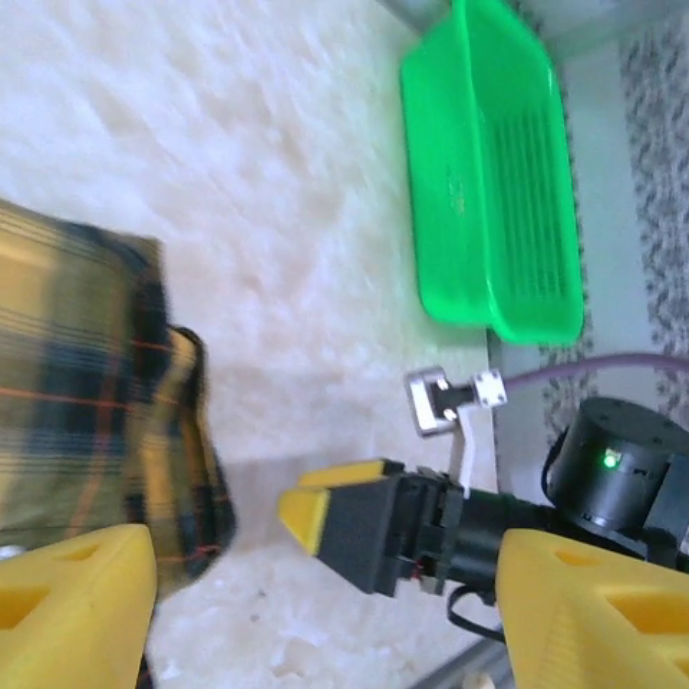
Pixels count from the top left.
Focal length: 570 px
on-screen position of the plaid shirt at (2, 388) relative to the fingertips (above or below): above
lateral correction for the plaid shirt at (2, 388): 133mm to the left
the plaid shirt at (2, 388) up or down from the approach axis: down
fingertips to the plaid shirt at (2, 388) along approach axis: 130mm
